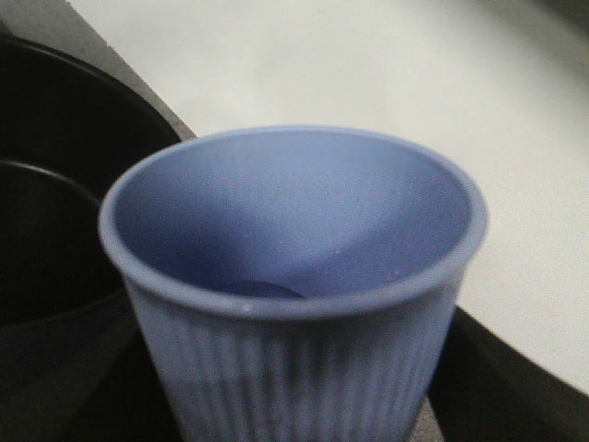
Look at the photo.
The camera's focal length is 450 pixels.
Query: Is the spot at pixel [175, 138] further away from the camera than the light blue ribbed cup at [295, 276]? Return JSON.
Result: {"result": true}
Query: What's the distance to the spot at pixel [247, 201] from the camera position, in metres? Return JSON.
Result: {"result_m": 0.131}
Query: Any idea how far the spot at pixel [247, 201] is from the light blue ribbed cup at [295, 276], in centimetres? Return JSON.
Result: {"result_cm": 3.3}
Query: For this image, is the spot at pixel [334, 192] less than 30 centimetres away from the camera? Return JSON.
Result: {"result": true}
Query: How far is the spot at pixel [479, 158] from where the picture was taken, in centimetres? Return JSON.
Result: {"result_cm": 35.0}
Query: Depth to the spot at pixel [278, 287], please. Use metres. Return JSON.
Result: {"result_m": 0.148}
